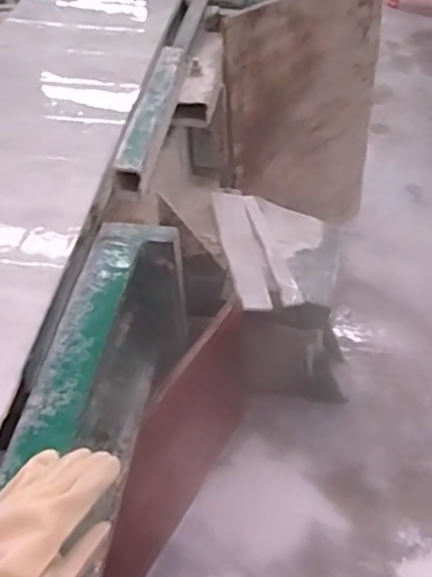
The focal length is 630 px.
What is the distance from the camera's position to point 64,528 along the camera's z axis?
0.553 m

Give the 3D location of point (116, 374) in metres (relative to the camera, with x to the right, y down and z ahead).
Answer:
(-0.130, 0.114, 0.876)

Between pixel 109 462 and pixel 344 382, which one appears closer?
pixel 109 462

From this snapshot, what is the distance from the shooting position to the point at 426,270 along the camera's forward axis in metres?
1.787

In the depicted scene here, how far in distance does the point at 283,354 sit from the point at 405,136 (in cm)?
130.4

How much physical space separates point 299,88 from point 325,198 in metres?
0.389

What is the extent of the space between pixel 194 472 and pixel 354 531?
13.60 inches

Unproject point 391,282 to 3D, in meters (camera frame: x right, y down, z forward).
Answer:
(0.504, -0.019, 1.772)

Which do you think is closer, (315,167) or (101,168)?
(101,168)

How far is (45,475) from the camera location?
613mm

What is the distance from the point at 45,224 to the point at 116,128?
0.221 m

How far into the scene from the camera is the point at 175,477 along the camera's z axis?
121.9 cm

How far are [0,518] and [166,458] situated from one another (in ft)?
2.111

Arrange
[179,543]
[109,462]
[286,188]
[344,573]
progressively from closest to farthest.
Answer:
[109,462]
[344,573]
[179,543]
[286,188]

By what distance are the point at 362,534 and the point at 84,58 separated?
105.9cm

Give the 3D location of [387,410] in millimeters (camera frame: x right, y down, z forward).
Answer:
(402, 281, 1457)

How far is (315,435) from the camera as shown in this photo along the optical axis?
145.5 centimetres

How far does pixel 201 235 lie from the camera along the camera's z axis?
130.7cm

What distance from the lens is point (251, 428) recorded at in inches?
57.82

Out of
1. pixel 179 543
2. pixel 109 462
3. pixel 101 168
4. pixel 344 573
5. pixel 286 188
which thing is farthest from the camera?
pixel 286 188

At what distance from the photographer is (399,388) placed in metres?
1.494

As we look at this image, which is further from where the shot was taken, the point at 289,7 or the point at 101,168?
the point at 289,7

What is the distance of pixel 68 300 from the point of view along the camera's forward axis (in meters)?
0.770
